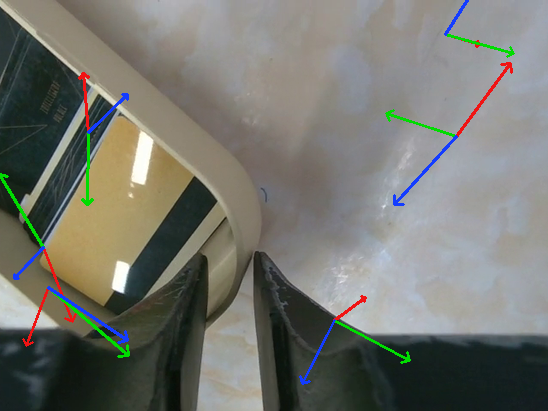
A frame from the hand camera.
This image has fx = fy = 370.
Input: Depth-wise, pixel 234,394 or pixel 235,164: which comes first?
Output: Pixel 235,164
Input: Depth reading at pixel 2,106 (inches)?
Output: About 6.4 inches
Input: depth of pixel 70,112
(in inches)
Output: About 6.2 inches
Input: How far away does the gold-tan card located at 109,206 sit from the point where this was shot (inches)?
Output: About 6.5 inches
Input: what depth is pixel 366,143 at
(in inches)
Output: About 5.9 inches
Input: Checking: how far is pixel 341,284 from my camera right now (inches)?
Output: About 6.7 inches
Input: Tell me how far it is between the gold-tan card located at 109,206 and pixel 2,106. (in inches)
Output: About 2.8 inches
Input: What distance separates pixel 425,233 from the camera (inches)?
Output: About 6.2 inches
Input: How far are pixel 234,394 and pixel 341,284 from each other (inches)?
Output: About 3.7 inches
